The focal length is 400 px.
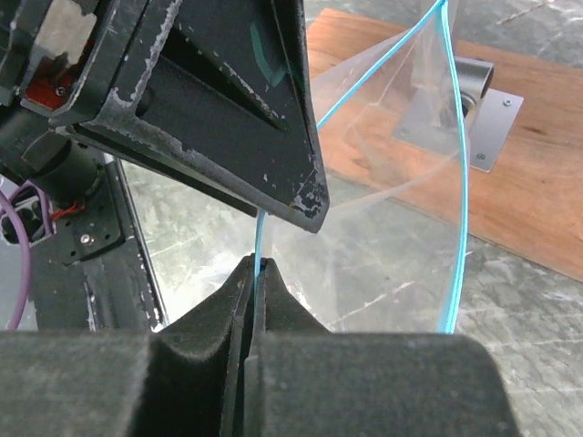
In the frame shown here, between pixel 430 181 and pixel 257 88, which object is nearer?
pixel 257 88

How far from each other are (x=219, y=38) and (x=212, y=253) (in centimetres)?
31.6

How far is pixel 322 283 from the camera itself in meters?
0.363

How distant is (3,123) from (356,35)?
1.293 ft

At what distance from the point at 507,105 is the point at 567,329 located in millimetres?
218

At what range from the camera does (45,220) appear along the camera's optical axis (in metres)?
0.430

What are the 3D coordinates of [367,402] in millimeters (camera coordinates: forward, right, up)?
(31, 6, -14)

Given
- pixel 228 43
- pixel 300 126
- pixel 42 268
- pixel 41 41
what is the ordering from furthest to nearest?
pixel 42 268 → pixel 300 126 → pixel 228 43 → pixel 41 41

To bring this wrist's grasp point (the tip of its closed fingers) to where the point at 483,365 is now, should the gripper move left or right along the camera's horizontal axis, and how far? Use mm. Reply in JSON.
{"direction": "right", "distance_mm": 29}

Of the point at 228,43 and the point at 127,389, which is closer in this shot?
the point at 127,389

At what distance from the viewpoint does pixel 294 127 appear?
120 millimetres

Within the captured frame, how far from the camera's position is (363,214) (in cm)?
39.0

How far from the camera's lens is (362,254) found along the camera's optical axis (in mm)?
371

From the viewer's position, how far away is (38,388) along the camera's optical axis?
3.0 centimetres

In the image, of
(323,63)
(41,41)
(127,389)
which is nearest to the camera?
(127,389)

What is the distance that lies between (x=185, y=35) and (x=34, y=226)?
437mm

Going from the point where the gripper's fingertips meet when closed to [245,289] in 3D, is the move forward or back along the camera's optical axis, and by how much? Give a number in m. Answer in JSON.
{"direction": "back", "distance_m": 0.039}

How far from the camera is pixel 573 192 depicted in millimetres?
357

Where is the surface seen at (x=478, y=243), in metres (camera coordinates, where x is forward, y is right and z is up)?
(0.360, 0.167, -0.022)

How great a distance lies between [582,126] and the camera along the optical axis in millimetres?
385

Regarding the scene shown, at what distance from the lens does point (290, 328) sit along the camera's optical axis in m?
0.082

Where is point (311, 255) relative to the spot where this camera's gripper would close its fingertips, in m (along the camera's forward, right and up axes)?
(0.229, 0.032, -0.017)

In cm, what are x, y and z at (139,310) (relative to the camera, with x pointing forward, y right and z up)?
(37.5, -14.7, -8.9)

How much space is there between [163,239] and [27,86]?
1.121ft

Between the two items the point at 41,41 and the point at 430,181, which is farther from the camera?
the point at 430,181

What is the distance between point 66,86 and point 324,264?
31.0 cm

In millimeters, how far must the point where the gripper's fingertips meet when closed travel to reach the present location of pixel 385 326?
223
